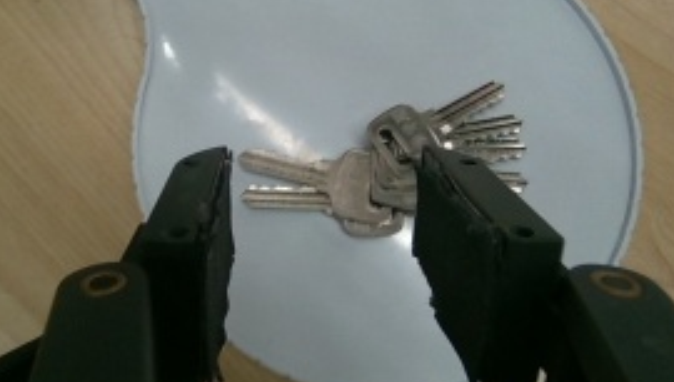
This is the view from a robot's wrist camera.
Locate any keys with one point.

(400, 166)

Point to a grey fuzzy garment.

no grey fuzzy garment visible

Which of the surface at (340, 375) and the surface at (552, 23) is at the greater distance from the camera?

the surface at (552, 23)

